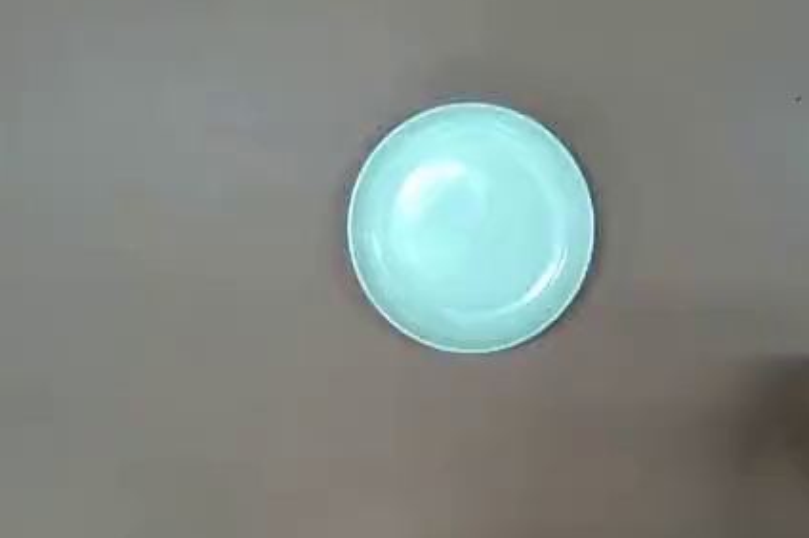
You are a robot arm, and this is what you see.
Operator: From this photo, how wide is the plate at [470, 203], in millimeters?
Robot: 200 millimeters
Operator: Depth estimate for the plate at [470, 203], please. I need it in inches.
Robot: 24.0 inches
